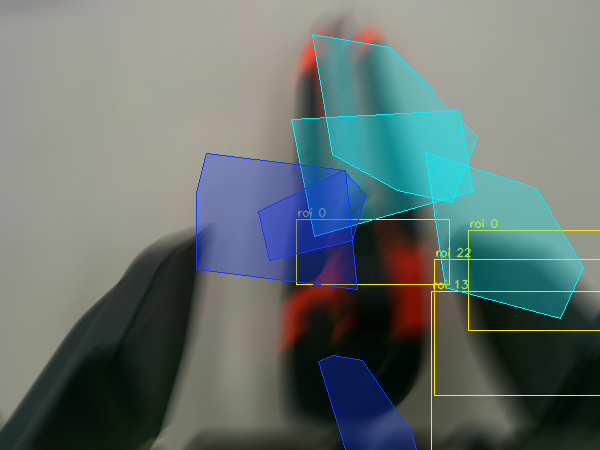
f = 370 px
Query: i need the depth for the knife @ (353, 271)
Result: 9.4 centimetres
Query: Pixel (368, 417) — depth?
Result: 8.5 centimetres
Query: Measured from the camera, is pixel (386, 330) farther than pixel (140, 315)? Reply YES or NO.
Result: YES
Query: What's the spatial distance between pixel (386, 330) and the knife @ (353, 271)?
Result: 1.6 centimetres
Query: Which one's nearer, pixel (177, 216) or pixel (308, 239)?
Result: pixel (308, 239)
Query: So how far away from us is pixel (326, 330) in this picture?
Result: 9.1 centimetres
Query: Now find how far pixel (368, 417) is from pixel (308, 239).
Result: 4.6 centimetres
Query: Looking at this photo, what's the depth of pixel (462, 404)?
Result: 9.2 centimetres
